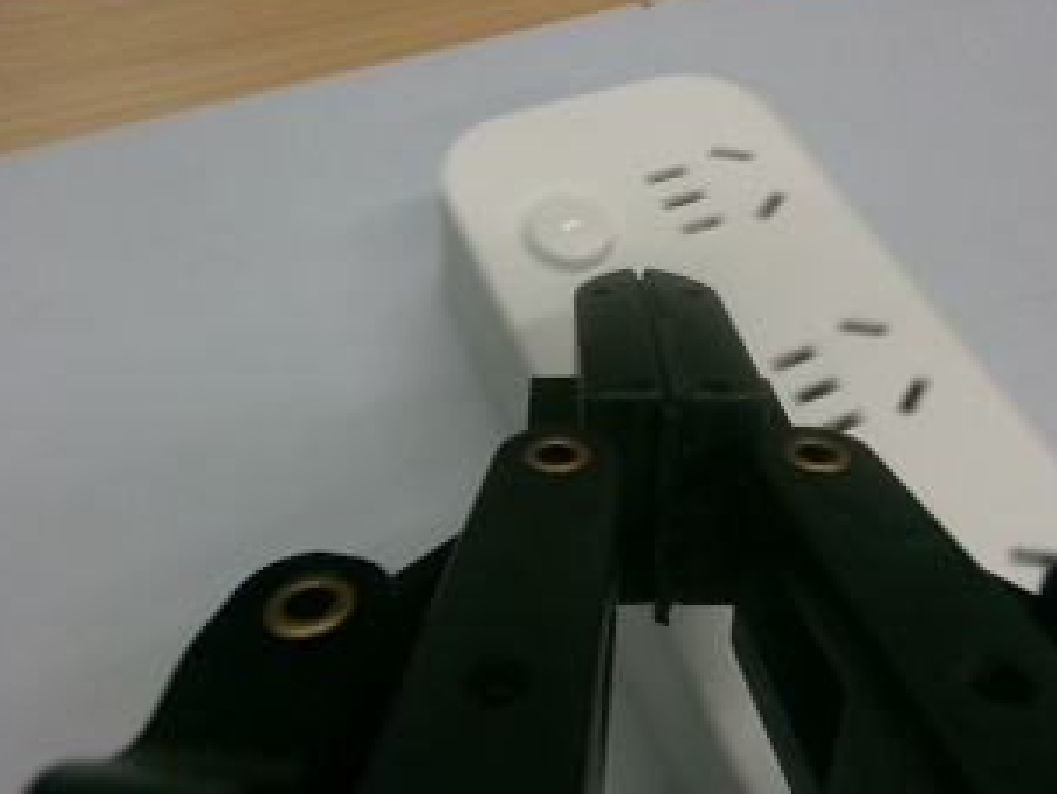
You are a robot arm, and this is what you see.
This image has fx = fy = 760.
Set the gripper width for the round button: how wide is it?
1.5 cm.
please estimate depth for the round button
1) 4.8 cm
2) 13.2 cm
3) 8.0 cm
2) 13.2 cm
